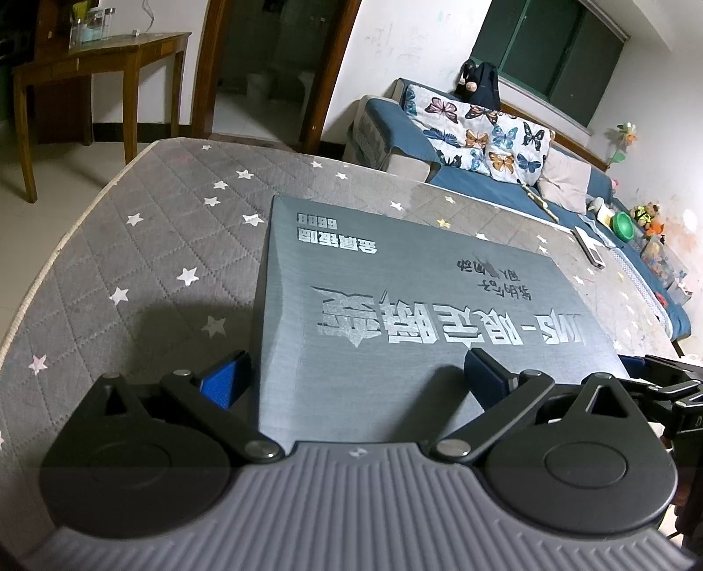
1. I'm checking: the surface at column 213, row 420 further than 3.5 cm from the camera?
yes
2. Determine whether the large flat grey box seen at column 395, row 308 or the surface at column 610, row 152 is closer to the camera. Reply in plain English. Don't guess: give 'absent' if it isn't shown.
The large flat grey box seen at column 395, row 308 is nearer.
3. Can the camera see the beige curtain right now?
no
